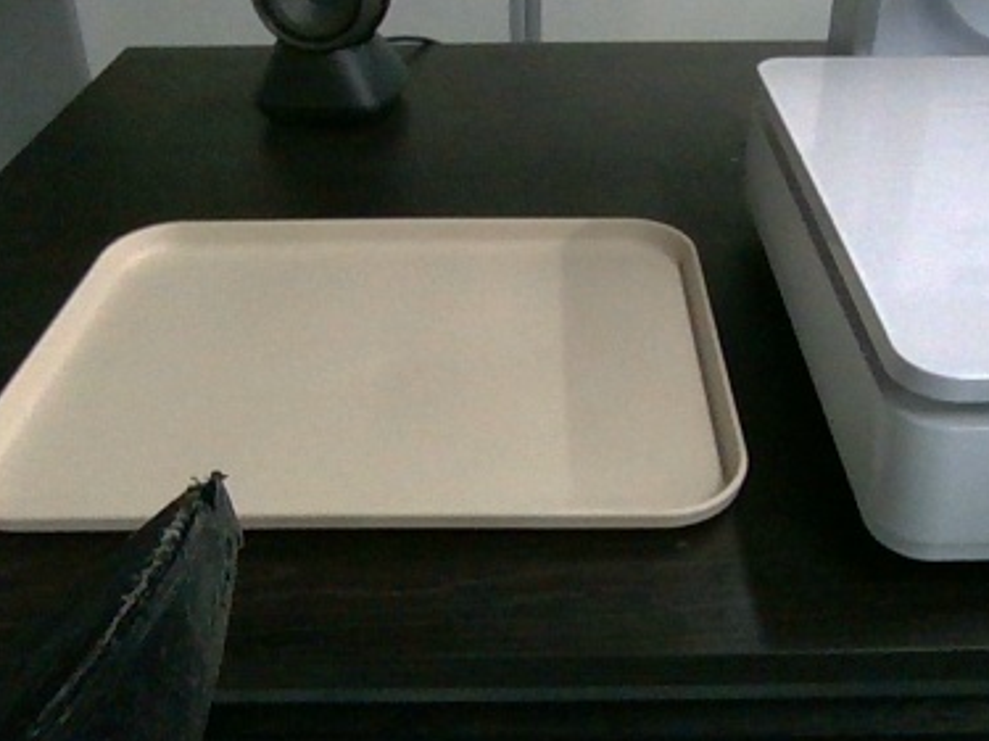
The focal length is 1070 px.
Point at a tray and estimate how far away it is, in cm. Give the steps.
Position in the image: (370, 370)
Endpoints: (13, 375), (723, 372)
Size in pixels = √((723 − 13)² + (375 − 372)²) = 710 px
Real size ≈ 30.3 cm
Distance = focal length × real size ÷ size in pixels = 1070 × 30.3 ÷ 710 = 45.7 cm
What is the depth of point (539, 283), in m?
0.531
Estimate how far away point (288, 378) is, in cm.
47.1
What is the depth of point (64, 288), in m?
0.542
